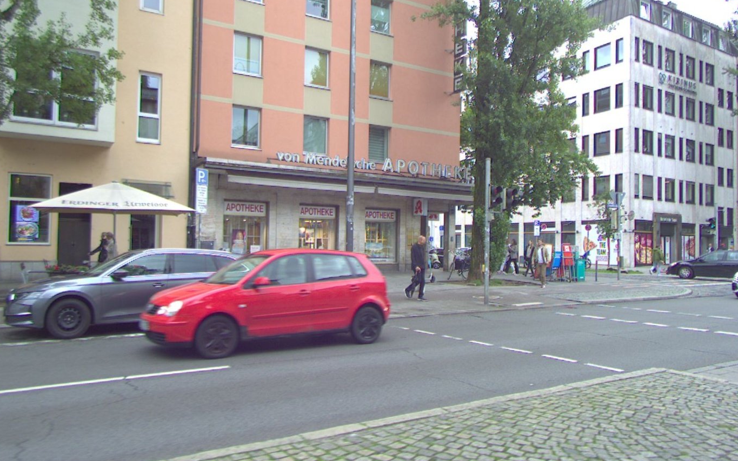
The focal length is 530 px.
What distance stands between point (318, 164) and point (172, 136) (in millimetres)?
5669

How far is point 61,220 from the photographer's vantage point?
65.0 ft

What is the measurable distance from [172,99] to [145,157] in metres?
2.40

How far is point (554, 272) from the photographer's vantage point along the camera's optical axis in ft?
77.9

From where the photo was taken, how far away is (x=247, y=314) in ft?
23.9

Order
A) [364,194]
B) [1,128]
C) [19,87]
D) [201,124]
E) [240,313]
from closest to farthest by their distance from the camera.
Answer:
[240,313], [19,87], [1,128], [201,124], [364,194]

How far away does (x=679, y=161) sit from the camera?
4509 centimetres

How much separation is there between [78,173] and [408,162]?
13.2m

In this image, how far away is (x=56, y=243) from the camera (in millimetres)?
19740

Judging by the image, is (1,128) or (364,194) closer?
(1,128)

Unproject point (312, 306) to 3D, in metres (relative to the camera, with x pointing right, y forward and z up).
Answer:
(-0.85, 7.86, -1.08)

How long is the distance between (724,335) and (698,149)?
4385cm

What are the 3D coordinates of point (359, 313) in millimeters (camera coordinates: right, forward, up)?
(-156, 8382, -1258)

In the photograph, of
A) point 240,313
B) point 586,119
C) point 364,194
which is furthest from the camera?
point 586,119

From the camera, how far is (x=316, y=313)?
312 inches

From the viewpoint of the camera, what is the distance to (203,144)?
66.1 ft

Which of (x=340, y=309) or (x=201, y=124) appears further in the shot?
(x=201, y=124)

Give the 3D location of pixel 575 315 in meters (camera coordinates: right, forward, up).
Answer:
(4.41, 11.79, -1.75)

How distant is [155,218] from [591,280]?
1741 cm

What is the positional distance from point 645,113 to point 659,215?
767cm

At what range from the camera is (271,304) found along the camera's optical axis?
7.46 metres

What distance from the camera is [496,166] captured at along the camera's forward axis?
20310 mm

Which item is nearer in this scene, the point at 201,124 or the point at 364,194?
the point at 201,124
